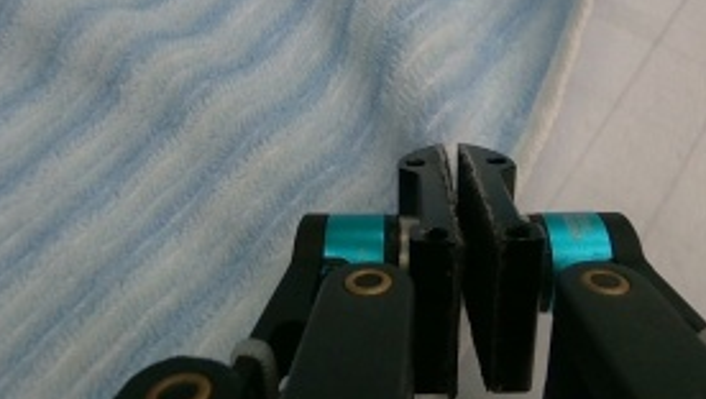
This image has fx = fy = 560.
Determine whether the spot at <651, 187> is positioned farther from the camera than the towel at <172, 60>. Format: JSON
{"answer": false}

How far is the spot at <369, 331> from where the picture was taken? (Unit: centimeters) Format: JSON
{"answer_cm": 6.1}

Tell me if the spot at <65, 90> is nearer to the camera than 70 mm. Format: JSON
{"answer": false}

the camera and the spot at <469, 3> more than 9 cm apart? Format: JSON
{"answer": true}

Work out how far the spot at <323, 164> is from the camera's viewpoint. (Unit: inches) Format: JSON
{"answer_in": 4.6}

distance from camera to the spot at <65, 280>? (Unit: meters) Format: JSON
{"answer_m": 0.121}

